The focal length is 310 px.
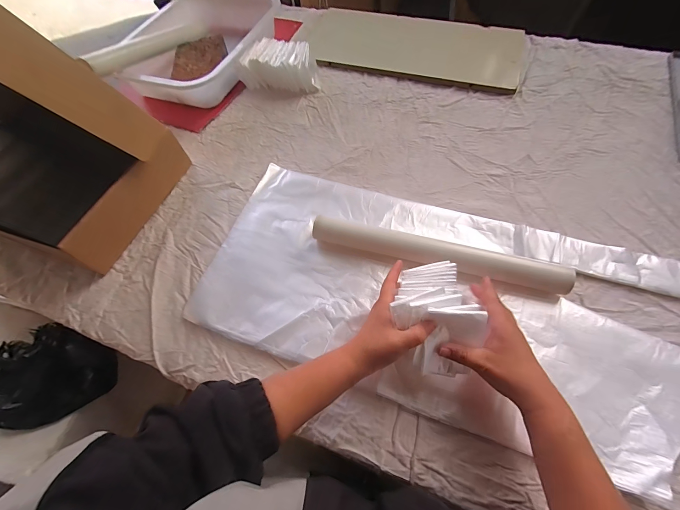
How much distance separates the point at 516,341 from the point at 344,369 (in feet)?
0.616

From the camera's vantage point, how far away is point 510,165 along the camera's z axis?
55.9 cm

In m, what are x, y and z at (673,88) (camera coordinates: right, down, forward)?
(0.665, -0.333, 0.620)

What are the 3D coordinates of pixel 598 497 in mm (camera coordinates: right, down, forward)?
(211, 197, 253)

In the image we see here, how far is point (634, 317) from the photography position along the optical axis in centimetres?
41.3

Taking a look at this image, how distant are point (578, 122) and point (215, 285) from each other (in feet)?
2.382

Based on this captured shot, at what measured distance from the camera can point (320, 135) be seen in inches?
24.65

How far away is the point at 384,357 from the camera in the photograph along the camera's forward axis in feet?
1.085

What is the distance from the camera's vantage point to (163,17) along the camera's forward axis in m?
0.743

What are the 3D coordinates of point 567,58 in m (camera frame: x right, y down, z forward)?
(0.501, -0.433, 0.684)

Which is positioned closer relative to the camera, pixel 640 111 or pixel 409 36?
pixel 640 111

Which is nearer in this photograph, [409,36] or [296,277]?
[296,277]

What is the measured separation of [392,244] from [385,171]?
0.164m

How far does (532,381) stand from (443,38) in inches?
31.50

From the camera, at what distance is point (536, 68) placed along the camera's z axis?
26.56 inches

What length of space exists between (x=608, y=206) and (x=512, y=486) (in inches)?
17.45

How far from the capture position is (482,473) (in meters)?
0.348

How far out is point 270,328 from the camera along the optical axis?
16.82 inches

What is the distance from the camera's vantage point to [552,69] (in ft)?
2.192

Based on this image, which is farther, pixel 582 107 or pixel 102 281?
pixel 582 107

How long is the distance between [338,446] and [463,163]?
49.9cm

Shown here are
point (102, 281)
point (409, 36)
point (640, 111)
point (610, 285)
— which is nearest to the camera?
point (610, 285)

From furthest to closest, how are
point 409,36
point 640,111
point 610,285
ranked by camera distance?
point 409,36 → point 640,111 → point 610,285
